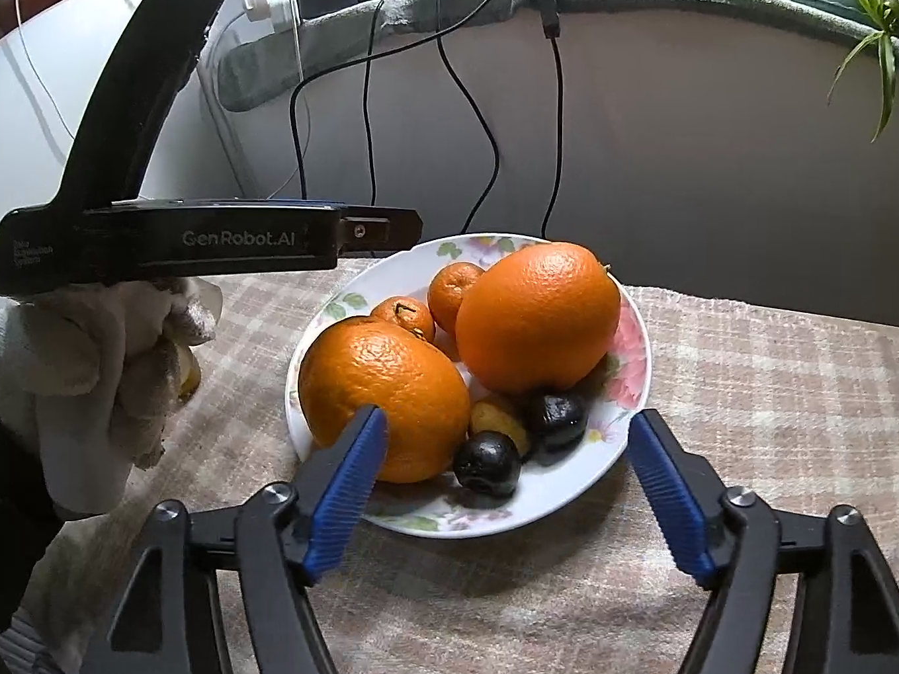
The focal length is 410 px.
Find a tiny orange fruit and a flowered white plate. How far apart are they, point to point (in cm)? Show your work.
Tiny orange fruit: at (452, 282), depth ≈ 21.3 cm
Flowered white plate: at (433, 508), depth ≈ 13.9 cm
Difference across the image ≈ 9.0 cm
Depth difference = 21.3 - 13.9 = 7.4 cm
Distance = √(difference across the image² + depth difference²) = √(9.0² + 7.4²) = 11.7 cm
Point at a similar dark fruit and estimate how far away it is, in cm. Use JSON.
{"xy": [485, 461], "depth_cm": 13.8}
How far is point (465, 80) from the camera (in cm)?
32.1
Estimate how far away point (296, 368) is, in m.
0.19
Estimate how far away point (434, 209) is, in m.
0.43
